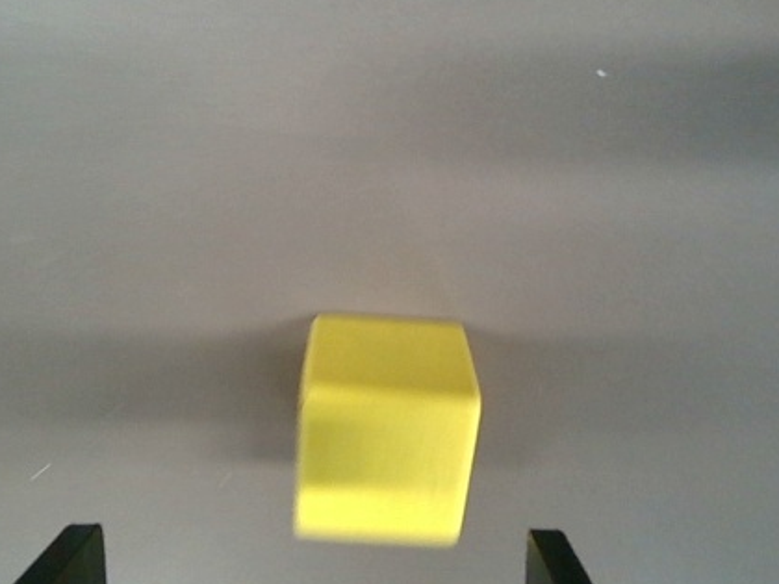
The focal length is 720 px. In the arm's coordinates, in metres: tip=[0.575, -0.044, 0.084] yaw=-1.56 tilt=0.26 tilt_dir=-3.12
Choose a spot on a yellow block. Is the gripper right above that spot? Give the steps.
Yellow block: pixel (388, 390)
Where the gripper would land: (329, 446)
Offset right in the picture ~ 0.017 m
Offset up in the picture ~ 0.015 m
Picture right, in the arm's axes = (cos(yaw), sin(yaw)) = (cos(-1.56), sin(-1.56)) = (0.011, -1.000)
Picture up, in the arm's axes = (-sin(yaw), cos(yaw)) = (1.000, 0.011)
Move = offset right * picture right + offset up * picture up = 0.017 * (0.011, -1.000) + 0.015 * (1.000, 0.011) = (0.015, -0.017) m
Target = tip + move = (0.575, -0.044) + (0.015, -0.017) = (0.590, -0.061) m
Length of the move = sqrt(0.015**2 + (-0.017)**2) = 0.023 m
Lined up (within 0.02 m)? 0.023 >= 0.02, so no
